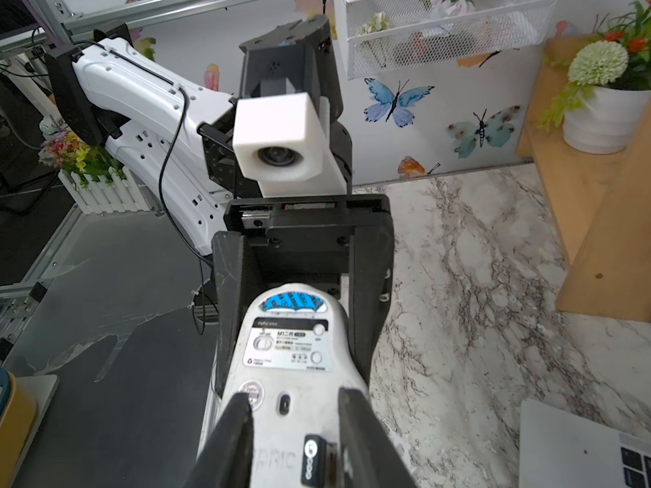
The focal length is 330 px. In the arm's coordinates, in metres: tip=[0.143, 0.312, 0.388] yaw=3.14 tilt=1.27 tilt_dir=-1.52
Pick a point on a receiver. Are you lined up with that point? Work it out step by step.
Receiver: pixel (318, 462)
Spot straight below the gripper: (304, 444)
Offset right in the picture ~ 0.004 m
Offset up in the picture ~ -0.005 m
Picture right, in the arm's axes = (cos(yaw), sin(yaw)) = (cos(3.14), sin(3.14)) = (-1.000, 0.002)
Picture up, in the arm's axes = (-sin(yaw), cos(yaw)) = (-0.002, -1.000)
Move = offset right * picture right + offset up * picture up = 0.004 * (-1.000, 0.002) + (-0.005) * (-0.002, -1.000) = (-0.004, 0.005) m
Goal = tip + move = (0.143, 0.312) + (-0.004, 0.005) = (0.139, 0.317) m
Distance to move = sqrt((-0.004)**2 + 0.005**2) = 0.006 m
Lined up (within 0.02 m)? 0.006 < 0.02, so yes
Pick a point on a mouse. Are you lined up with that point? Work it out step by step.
Mouse: pixel (288, 366)
Spot straight below the gripper: (304, 444)
Offset right in the picture ~ -0.007 m
Offset up in the picture ~ 0.029 m
Picture right, in the arm's axes = (cos(yaw), sin(yaw)) = (cos(3.14), sin(3.14)) = (-1.000, 0.002)
Picture up, in the arm's axes = (-sin(yaw), cos(yaw)) = (-0.002, -1.000)
Move = offset right * picture right + offset up * picture up = -0.007 * (-1.000, 0.002) + 0.029 * (-0.002, -1.000) = (0.007, -0.029) m
Goal = tip + move = (0.143, 0.312) + (0.007, -0.029) = (0.150, 0.283) m
Distance to move = sqrt(0.007**2 + (-0.029)**2) = 0.030 m
Lined up (within 0.02 m)? 0.030 >= 0.02, so no
